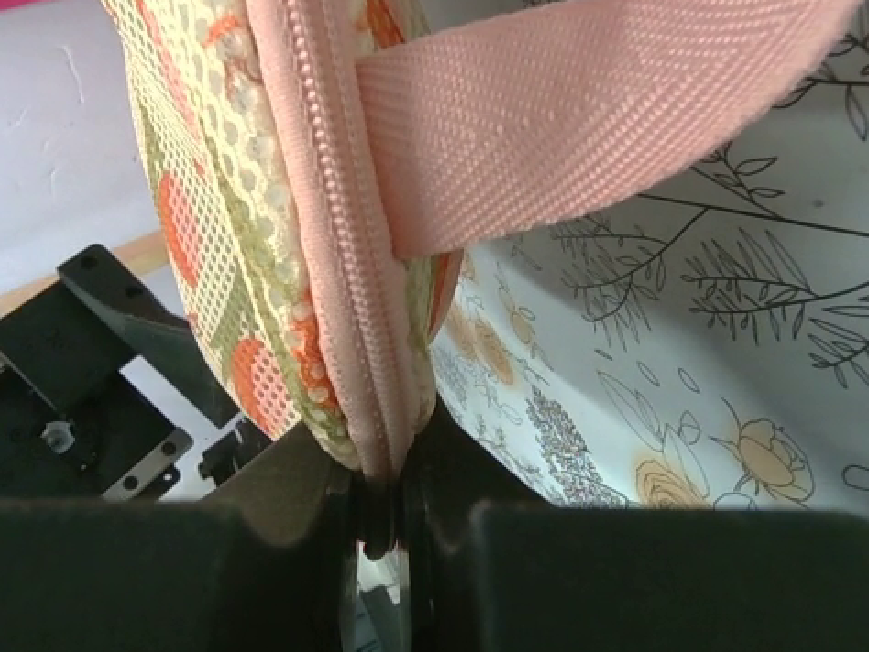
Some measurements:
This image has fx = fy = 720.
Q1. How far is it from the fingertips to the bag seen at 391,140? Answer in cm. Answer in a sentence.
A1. The bag seen at 391,140 is located 8.0 centimeters from the end effector's fingertips.

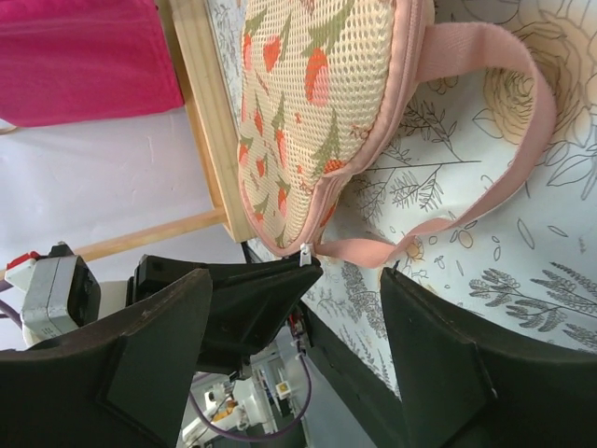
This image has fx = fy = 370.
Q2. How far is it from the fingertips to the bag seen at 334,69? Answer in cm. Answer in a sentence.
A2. The bag seen at 334,69 is located 8.6 centimeters from the end effector's fingertips.

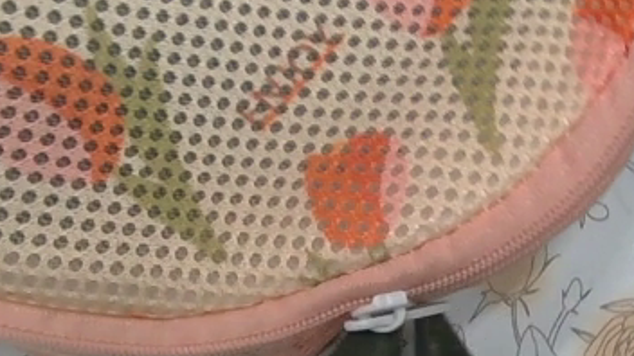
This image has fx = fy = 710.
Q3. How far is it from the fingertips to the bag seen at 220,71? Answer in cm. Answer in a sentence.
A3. The bag seen at 220,71 is located 6.2 centimeters from the end effector's fingertips.

